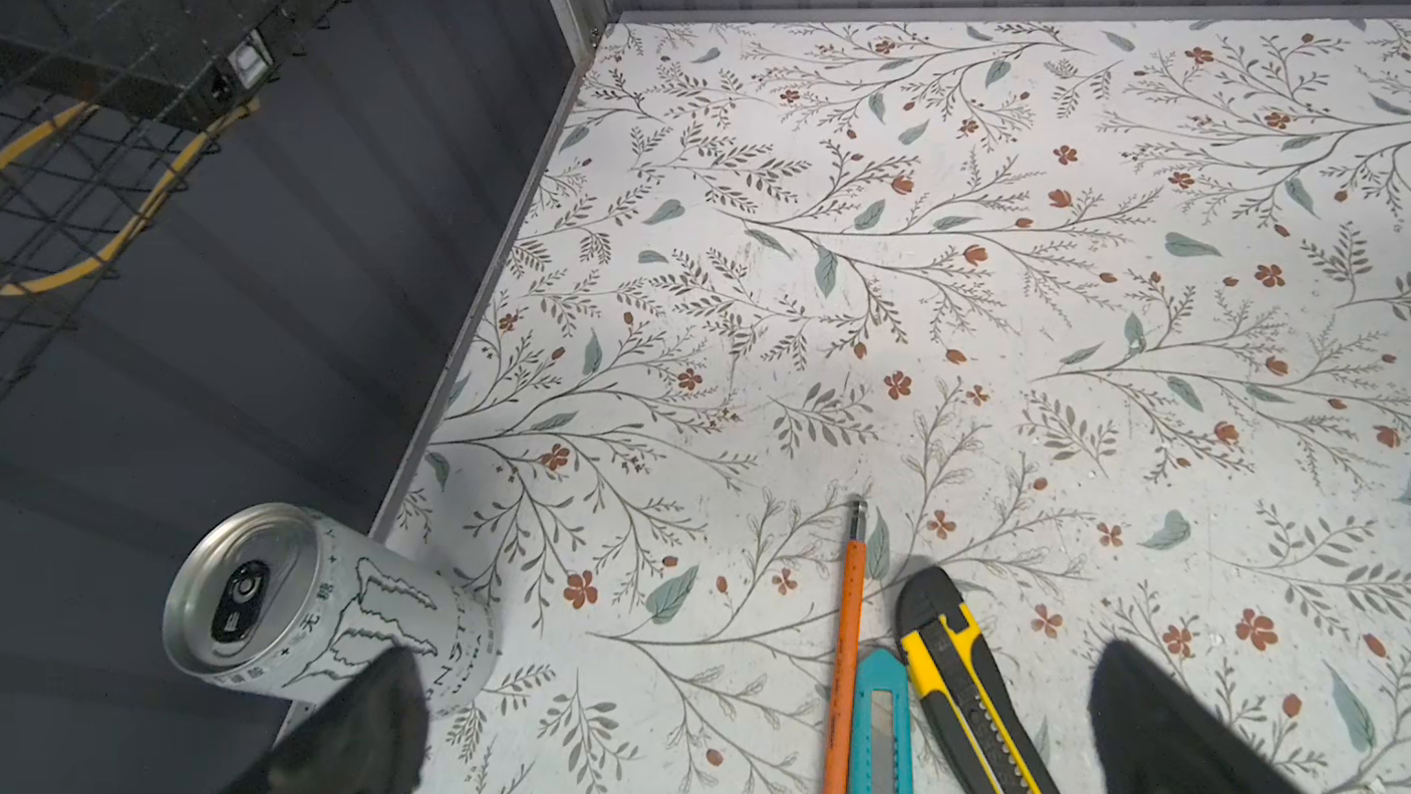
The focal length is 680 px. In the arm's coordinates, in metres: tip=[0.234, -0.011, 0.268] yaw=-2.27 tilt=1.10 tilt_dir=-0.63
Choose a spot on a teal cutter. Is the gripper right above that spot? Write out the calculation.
Teal cutter: pixel (879, 780)
Spot straight below the gripper: (827, 782)
Gap right in the picture ≈ 0.022 m
Gap up in the picture ≈ 0.000 m
Picture right, in the arm's axes = (cos(yaw), sin(yaw)) = (cos(-2.27), sin(-2.27)) = (-0.644, -0.765)
Picture up, in the arm's axes = (-sin(yaw), cos(yaw)) = (0.765, -0.644)
Move = gap right · picture right + gap up · picture up = 0.022 · (-0.644, -0.765) + 0.000 · (0.765, -0.644) = (-0.014, -0.017) m
New position = tip + move = (0.234, -0.011) + (-0.014, -0.017) = (0.220, -0.028) m
Length of the move = √((-0.014)² + (-0.017)²) = 0.022 m
Lined up (within 0.02 m)? 0.022 ≥ 0.02, so no
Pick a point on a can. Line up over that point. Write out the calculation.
Can: pixel (322, 608)
Spot straight below the gripper: (827, 782)
Gap right in the picture ≈ -0.167 m
Gap up in the picture ≈ 0.044 m
Picture right, in the arm's axes = (cos(yaw), sin(yaw)) = (cos(-2.27), sin(-2.27)) = (-0.644, -0.765)
Picture up, in the arm's axes = (-sin(yaw), cos(yaw)) = (0.765, -0.644)
Move = gap right · picture right + gap up · picture up = -0.167 · (-0.644, -0.765) + 0.044 · (0.765, -0.644) = (0.141, 0.099) m
New position = tip + move = (0.234, -0.011) + (0.141, 0.099) = (0.375, 0.088) m
Length of the move = √(0.141² + 0.099²) = 0.172 m
Already lined up (within 0.02 m)? 0.172 ≥ 0.02, so no
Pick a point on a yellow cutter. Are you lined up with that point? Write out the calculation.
Yellow cutter: pixel (979, 726)
Spot straight below the gripper: (827, 782)
Gap right in the picture ≈ 0.068 m
Gap up in the picture ≈ 0.018 m
Picture right, in the arm's axes = (cos(yaw), sin(yaw)) = (cos(-2.27), sin(-2.27)) = (-0.644, -0.765)
Picture up, in the arm's axes = (-sin(yaw), cos(yaw)) = (0.765, -0.644)
Move = gap right · picture right + gap up · picture up = 0.068 · (-0.644, -0.765) + 0.018 · (0.765, -0.644) = (-0.030, -0.064) m
New position = tip + move = (0.234, -0.011) + (-0.030, -0.064) = (0.204, -0.075) m
Length of the move = √((-0.030)² + (-0.064)²) = 0.071 m
Lined up (within 0.02 m)? 0.071 ≥ 0.02, so no
